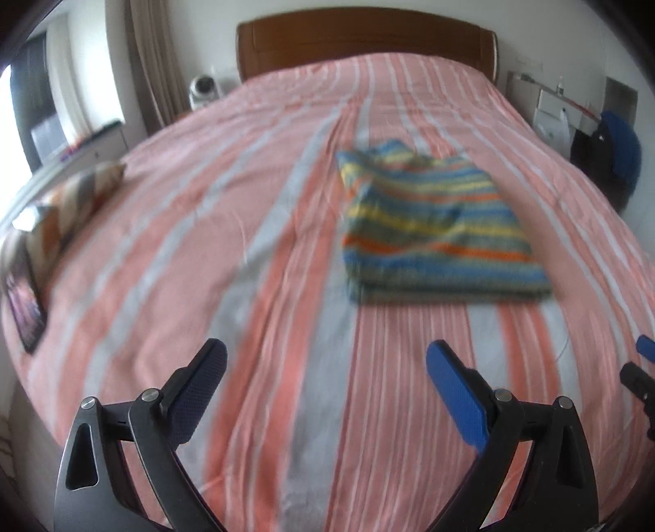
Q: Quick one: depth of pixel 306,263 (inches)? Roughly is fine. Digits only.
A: 8
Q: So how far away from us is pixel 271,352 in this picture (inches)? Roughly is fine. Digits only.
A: 6
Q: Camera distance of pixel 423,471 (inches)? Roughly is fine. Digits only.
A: 4
